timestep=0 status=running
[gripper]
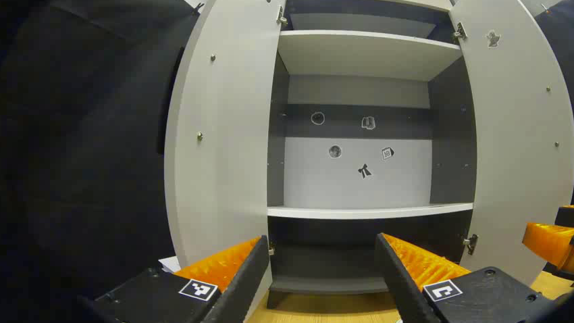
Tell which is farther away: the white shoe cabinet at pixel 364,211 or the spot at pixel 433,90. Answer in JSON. {"answer": "spot at pixel 433,90"}
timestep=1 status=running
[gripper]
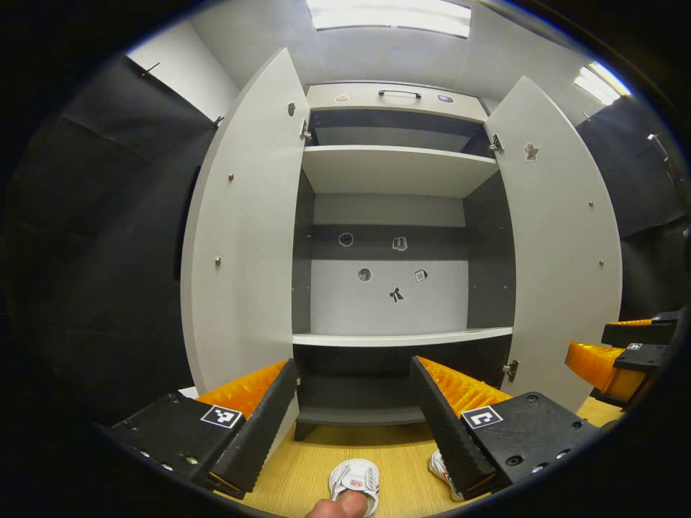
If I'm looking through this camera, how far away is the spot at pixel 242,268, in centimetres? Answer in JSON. {"answer_cm": 24.2}
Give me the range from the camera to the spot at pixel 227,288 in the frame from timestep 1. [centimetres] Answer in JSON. {"answer_cm": 21.0}
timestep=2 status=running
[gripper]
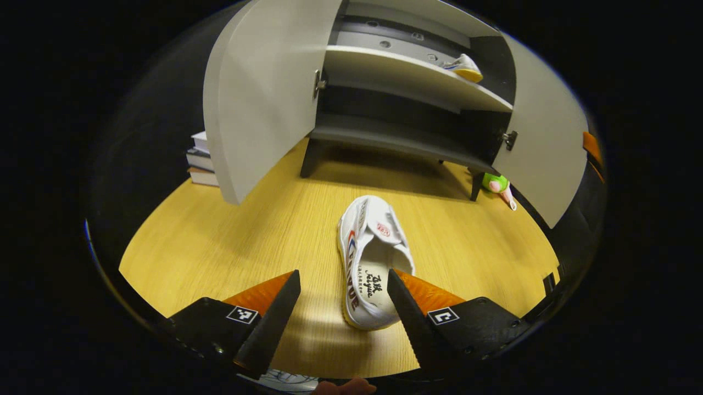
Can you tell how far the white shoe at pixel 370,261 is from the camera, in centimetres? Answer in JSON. {"answer_cm": 20.3}
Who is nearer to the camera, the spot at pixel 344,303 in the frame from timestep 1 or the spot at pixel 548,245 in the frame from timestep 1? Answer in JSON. {"answer": "spot at pixel 548,245 in the frame from timestep 1"}
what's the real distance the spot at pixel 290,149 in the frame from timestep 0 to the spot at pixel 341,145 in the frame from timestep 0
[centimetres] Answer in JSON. {"answer_cm": 14.9}
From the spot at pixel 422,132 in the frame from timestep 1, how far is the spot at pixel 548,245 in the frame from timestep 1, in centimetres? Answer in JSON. {"answer_cm": 51.2}
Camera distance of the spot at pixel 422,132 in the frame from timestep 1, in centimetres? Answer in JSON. {"answer_cm": 56.7}
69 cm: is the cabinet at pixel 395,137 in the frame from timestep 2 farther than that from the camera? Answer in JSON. {"answer": false}
